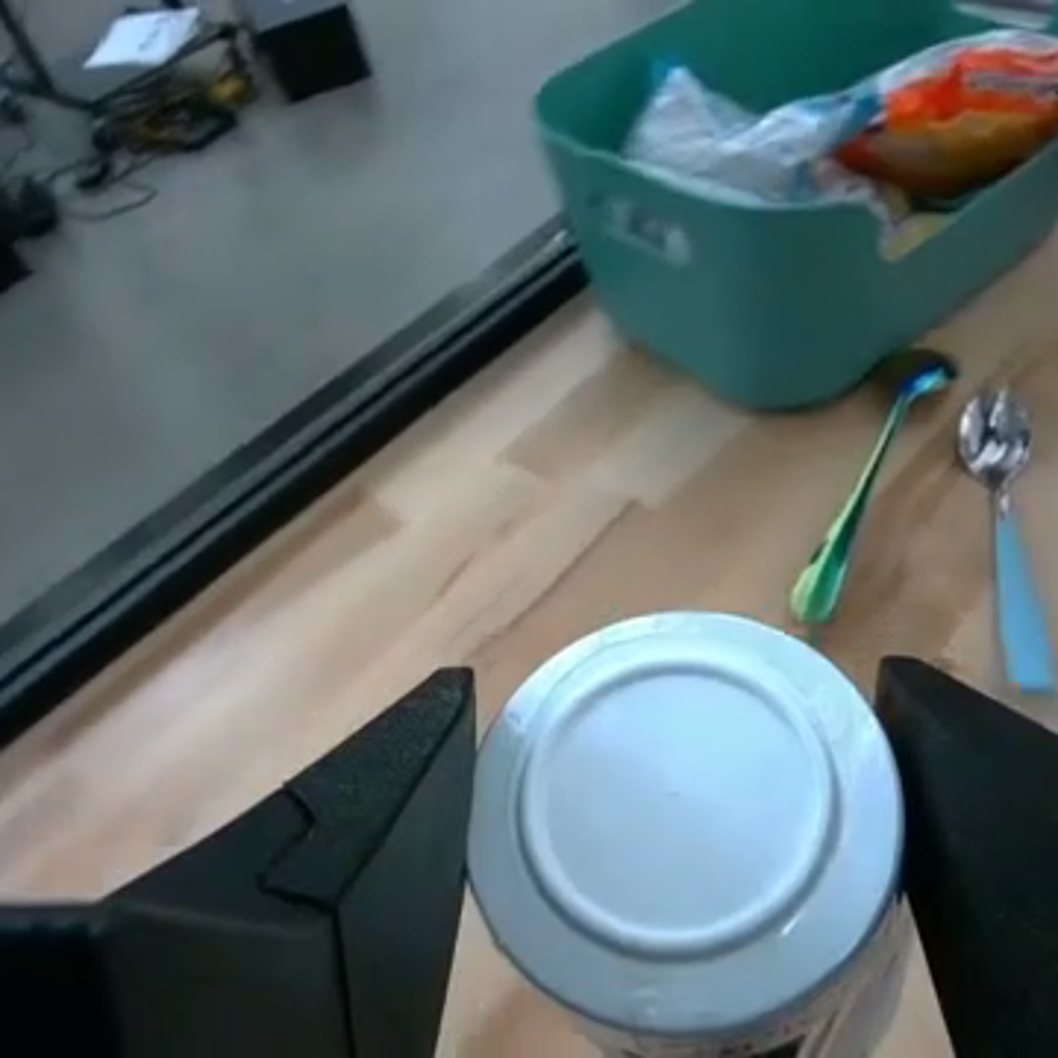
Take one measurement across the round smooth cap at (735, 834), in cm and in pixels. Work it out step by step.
Actual span ≈ 4.1 cm
Opposite edges: (468, 834), (903, 834)
Apparent span = 903 - 468 = 435 px
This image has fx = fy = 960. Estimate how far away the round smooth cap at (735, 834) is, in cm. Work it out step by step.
Distance from the camera = focal length × actual span / apparent span = 960 × 4.1 / 435 = 9.0 cm
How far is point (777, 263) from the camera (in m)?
0.369
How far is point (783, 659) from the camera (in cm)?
10.0
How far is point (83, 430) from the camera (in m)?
1.995
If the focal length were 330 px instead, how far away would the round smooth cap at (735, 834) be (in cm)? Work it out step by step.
Distance from the camera = focal length × actual span / apparent span = 330 × 4.1 / 435 = 3.1 cm
